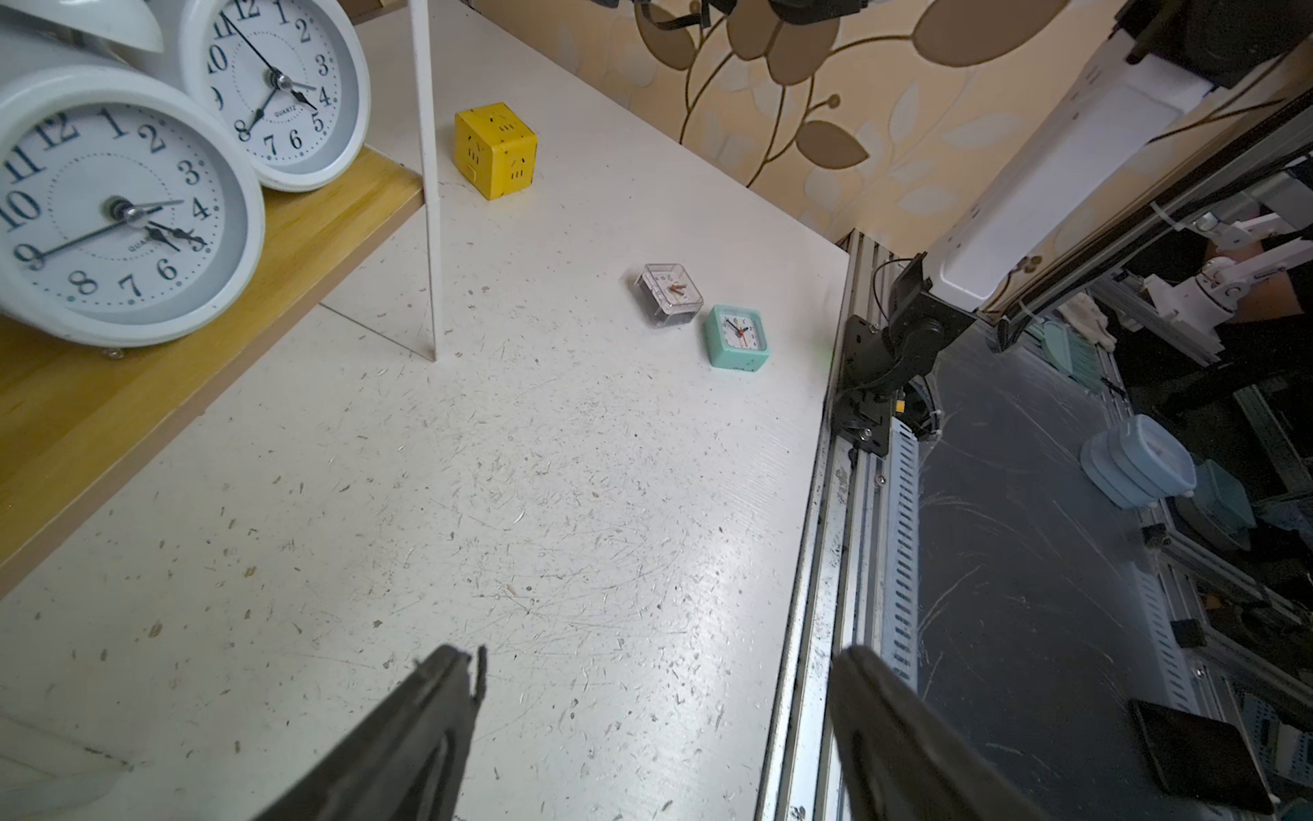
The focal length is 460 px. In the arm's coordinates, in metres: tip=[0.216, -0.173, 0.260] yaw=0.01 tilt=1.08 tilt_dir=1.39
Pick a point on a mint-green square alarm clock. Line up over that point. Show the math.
Mint-green square alarm clock: at (736, 332)
Going straight down, the gripper lands at: (529, 710)
Offset right in the image ≈ 0.169 m
Offset up in the image ≈ 0.324 m
Image right, in the arm's axes = (cos(yaw), sin(yaw)) = (cos(0.01), sin(0.01)) = (1.000, 0.010)
Image up, in the arm's axes = (-sin(yaw), cos(yaw)) = (-0.010, 1.000)
Move = offset right * image right + offset up * image up = 0.169 * (1.000, 0.010) + 0.324 * (-0.010, 1.000) = (0.166, 0.326) m
Goal = tip + move = (0.216, -0.173) + (0.166, 0.326) = (0.382, 0.153) m
Distance to move = sqrt(0.166^2 + 0.326^2) = 0.366 m
Lined up before moving (within 0.02 m)? 0.366 >= 0.02, so no
